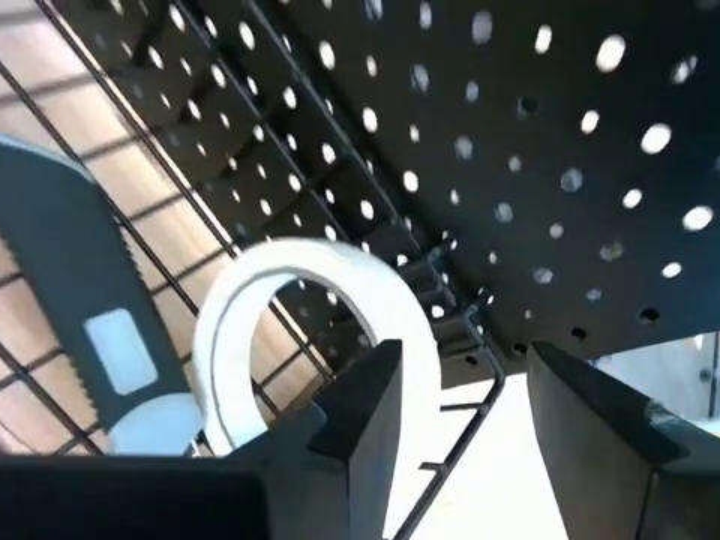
What is the two-direction offset between the gripper axis and the peg board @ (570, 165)?
1) left 35 millimeters, up 34 millimeters
2) right 35 millimeters, down 34 millimeters
3) right 35 millimeters, up 34 millimeters
4) left 35 millimeters, down 34 millimeters
Answer: 3) right 35 millimeters, up 34 millimeters
Work out how far the gripper fingertips are from the utility knife.
1) 142 millimeters
2) 49 millimeters
3) 83 millimeters
4) 29 millimeters
Answer: 1) 142 millimeters
Which direction, left or right, aligns the end effector with the tape roll?
1) right
2) left
Answer: 2) left
Compute the distance along the gripper's forward axis from the finger tips to the peg board.
1) 109 millimeters
2) 53 millimeters
Answer: 2) 53 millimeters
If the hand keeps moving straight where it points, how far until the fingertips are level with the tape roll?
1) 253 millimeters
2) 143 millimeters
Answer: 2) 143 millimeters
